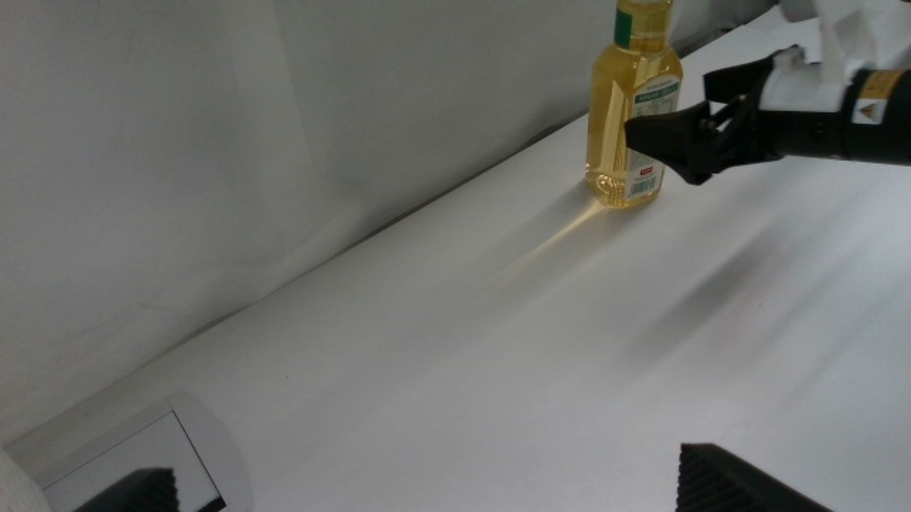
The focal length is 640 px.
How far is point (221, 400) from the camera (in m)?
0.48
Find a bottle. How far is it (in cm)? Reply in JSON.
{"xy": [636, 70], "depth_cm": 46.7}
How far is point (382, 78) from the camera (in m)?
0.47
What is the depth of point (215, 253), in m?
0.46
